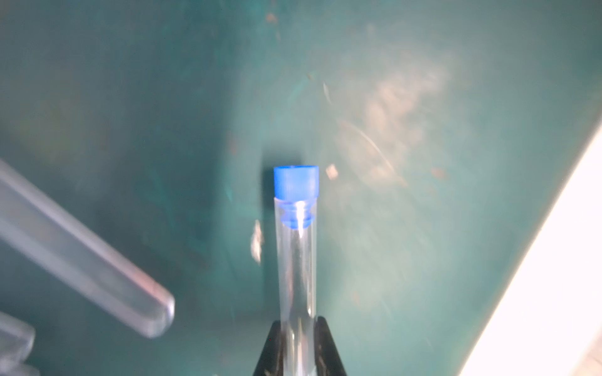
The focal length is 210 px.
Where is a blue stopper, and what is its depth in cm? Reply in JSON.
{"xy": [295, 179], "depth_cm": 8.1}
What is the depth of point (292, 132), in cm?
8.3
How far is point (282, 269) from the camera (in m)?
0.090
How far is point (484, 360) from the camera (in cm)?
11.8
